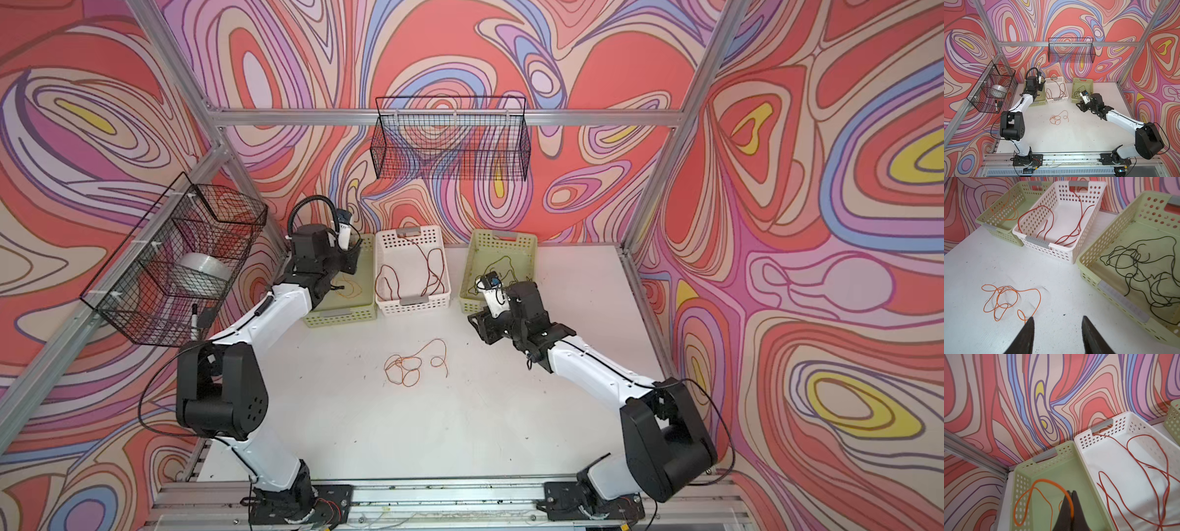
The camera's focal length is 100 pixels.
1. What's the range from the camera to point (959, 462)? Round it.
14 inches
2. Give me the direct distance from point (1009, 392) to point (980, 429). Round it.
6 inches
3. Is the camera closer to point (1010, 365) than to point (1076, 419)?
Yes
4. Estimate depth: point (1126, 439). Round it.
13 inches
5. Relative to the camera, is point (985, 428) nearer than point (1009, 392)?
No
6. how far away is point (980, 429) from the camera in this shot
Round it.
13 inches
